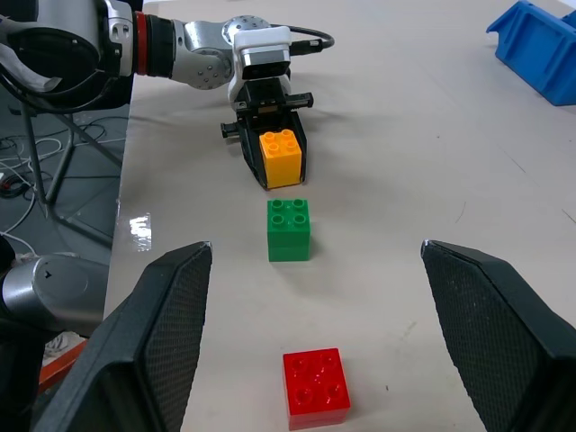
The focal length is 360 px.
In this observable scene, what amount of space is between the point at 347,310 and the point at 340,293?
0.012 m

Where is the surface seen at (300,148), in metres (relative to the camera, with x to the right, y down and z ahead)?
(0.015, -0.060, 0.309)

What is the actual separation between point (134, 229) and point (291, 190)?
0.132 m

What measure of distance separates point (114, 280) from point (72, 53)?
17.6 cm

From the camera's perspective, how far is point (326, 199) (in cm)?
29.2

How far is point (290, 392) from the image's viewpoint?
0.168m

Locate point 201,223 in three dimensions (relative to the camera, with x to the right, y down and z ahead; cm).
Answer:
(-6.5, 0.6, 27.8)

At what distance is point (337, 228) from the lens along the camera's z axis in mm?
270

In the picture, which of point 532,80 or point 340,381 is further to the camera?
point 532,80

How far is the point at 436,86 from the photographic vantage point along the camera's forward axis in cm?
41.2

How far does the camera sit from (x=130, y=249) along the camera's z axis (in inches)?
10.67

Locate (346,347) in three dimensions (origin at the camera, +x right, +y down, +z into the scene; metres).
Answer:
(0.038, 0.078, 0.208)

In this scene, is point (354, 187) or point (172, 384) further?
point (354, 187)

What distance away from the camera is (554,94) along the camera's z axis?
393mm

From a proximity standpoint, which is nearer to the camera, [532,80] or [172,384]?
[172,384]

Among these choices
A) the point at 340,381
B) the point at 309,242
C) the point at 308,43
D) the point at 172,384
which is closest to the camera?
the point at 172,384

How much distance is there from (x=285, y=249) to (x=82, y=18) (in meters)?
0.232

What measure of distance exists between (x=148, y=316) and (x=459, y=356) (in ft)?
0.230

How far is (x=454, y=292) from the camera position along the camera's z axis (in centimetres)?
8.4

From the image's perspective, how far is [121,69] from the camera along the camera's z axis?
31.1 cm

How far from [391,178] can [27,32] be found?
29.6cm

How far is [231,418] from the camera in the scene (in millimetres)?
184

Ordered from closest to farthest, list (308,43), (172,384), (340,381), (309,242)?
(172,384), (340,381), (309,242), (308,43)
